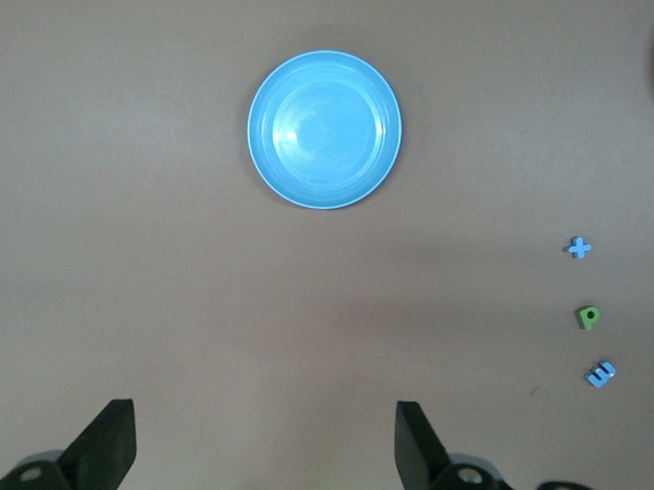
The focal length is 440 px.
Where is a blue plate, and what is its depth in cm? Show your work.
Pixel: (325, 112)
Endpoints: (324, 50), (324, 208)
Size in pixels = 208 - 50 = 158 px
True size ≈ 19.9 cm
Depth = focal length * true size / size in pixels = 440 * 19.9 / 158 = 55.4 cm
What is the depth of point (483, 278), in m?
0.623
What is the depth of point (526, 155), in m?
0.591
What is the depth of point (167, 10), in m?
0.576
